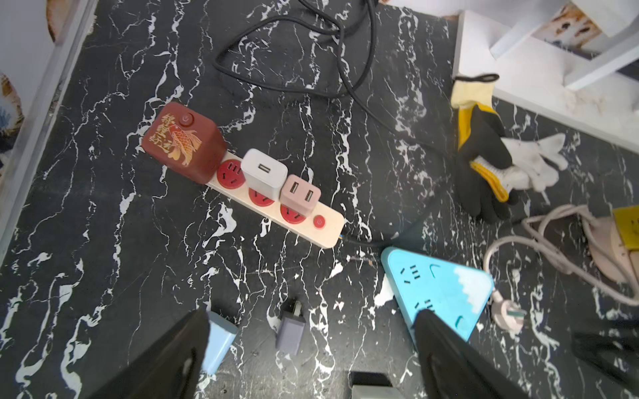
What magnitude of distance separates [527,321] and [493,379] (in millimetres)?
390

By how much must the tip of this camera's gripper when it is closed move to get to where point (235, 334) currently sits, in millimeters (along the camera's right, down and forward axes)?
(-87, 96, 155)

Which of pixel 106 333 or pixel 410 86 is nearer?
pixel 106 333

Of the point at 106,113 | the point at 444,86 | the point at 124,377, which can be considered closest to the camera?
the point at 124,377

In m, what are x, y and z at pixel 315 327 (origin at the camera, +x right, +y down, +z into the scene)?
(0.003, 0.157, 0.284)

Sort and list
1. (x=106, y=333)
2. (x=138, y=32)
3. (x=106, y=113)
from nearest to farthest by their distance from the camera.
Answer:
(x=106, y=333)
(x=106, y=113)
(x=138, y=32)

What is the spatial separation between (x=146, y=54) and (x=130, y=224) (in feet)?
0.784

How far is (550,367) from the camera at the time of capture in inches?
12.38

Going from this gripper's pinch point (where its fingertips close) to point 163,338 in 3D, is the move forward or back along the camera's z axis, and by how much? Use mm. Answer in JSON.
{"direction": "back", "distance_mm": 19}

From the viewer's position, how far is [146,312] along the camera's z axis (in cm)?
26.2

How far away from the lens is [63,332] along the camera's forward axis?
9.75 inches

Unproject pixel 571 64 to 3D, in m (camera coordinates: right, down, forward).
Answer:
(0.509, -0.241, 0.437)

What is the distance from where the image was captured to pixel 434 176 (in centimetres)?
35.6

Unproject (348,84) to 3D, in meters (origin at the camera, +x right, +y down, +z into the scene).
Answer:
(0.055, -0.156, 0.338)

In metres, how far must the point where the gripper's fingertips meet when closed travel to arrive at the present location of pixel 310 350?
0.224

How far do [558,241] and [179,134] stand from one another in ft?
1.853

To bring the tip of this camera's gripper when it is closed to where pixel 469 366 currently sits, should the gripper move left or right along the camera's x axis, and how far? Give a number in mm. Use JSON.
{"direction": "right", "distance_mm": 49}

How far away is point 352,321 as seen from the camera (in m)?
0.292

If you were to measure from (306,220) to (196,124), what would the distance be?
0.157 metres

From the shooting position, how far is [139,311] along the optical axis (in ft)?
0.858

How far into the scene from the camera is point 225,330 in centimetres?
24.6

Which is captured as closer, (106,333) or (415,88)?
(106,333)

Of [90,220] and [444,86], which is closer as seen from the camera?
[90,220]

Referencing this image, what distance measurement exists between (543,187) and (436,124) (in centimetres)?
19.0

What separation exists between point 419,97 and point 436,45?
0.121 meters

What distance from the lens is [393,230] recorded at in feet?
1.071

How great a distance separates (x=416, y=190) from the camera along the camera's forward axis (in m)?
0.346
